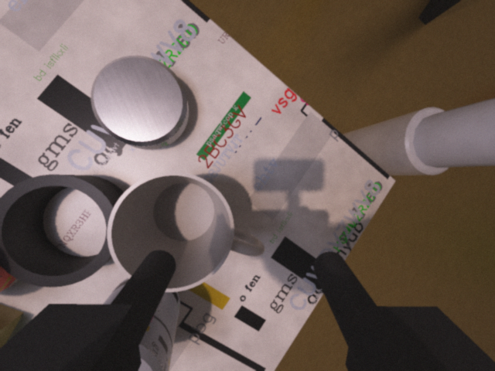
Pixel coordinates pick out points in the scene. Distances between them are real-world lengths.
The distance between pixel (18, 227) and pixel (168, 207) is 12.4cm.
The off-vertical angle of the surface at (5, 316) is 0°.
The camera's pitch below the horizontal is 78°.
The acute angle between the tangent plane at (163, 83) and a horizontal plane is 0°.
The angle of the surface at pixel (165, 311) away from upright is 0°.
